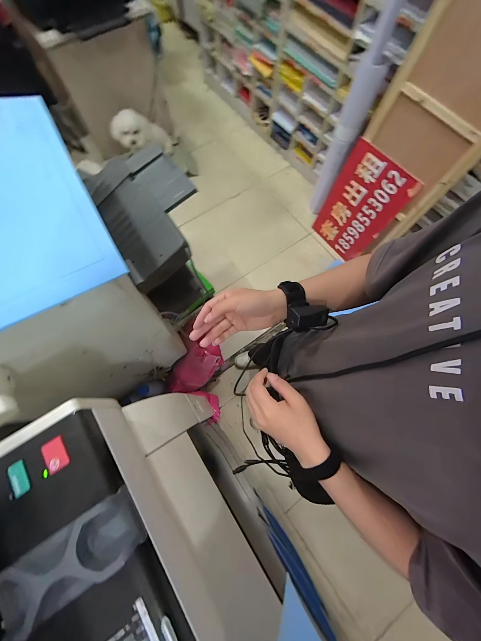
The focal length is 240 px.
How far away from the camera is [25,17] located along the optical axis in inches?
47.11

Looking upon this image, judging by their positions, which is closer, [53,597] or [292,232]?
[53,597]

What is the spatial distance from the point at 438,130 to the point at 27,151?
1354 millimetres

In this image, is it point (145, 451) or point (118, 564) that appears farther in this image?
point (145, 451)

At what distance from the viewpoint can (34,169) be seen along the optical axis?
506 millimetres

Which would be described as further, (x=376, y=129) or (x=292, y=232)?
(x=292, y=232)

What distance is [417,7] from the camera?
0.894 meters

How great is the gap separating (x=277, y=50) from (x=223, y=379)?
1.929 m

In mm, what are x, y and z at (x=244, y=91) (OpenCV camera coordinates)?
(32, -1679, 1764)

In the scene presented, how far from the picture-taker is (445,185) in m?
1.021

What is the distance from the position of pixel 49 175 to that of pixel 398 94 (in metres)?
1.276

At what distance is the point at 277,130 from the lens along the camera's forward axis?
172.4 cm

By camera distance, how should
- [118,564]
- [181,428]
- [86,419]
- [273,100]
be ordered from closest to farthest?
1. [118,564]
2. [86,419]
3. [181,428]
4. [273,100]

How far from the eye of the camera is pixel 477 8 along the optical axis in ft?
2.246

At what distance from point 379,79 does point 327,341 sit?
135.6 centimetres

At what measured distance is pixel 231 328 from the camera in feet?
1.445

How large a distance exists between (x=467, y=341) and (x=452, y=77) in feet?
3.741

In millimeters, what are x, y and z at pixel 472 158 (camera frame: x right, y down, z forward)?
(894, -624, 927)

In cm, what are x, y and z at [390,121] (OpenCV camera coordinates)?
(64.1, -85.1, 103.0)

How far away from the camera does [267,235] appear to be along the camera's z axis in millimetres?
1806

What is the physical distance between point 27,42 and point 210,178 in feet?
4.446

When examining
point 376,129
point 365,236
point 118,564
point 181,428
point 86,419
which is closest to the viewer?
point 118,564

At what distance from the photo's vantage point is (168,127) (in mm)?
1955
